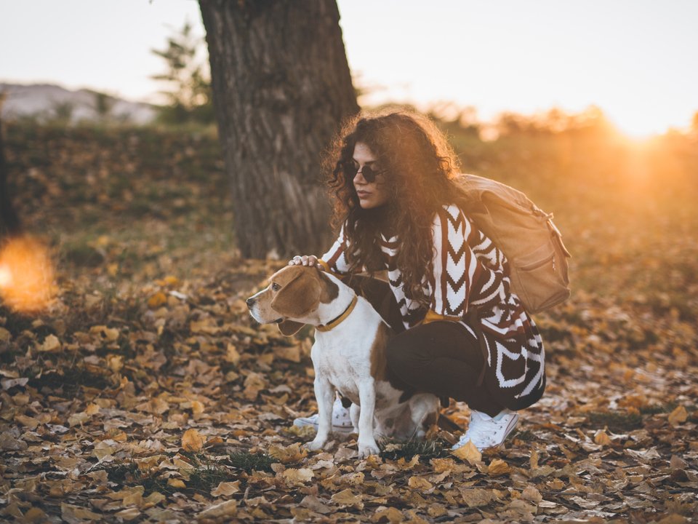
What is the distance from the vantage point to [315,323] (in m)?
3.25

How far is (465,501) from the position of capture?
2.86 m

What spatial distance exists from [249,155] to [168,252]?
2419 millimetres

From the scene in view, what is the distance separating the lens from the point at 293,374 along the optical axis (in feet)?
16.0

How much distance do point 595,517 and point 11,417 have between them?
3234 mm

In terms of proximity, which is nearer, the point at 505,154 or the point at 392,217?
the point at 392,217

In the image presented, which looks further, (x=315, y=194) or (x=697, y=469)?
(x=315, y=194)

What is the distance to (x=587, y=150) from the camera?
1762 centimetres

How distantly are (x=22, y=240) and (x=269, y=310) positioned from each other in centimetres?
432

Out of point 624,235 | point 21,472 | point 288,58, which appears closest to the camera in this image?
point 21,472

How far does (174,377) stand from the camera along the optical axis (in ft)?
15.0

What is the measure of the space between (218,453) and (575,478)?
6.46ft

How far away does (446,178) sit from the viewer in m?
3.36

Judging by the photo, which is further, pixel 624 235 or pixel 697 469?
pixel 624 235

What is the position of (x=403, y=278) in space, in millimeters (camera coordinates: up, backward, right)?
(-90, -3317, 301)

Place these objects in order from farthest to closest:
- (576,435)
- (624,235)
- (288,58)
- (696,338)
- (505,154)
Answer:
1. (505,154)
2. (624,235)
3. (696,338)
4. (288,58)
5. (576,435)

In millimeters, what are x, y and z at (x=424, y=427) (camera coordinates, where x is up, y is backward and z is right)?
(-982, -3556, 448)

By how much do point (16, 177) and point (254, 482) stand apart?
8375 millimetres

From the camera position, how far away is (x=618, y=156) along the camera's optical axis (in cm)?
1755

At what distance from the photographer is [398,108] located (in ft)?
11.6

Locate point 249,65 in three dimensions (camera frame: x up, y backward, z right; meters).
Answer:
(1.73, -5.39, -0.87)

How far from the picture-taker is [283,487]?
9.80ft

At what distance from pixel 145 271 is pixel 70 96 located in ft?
33.7
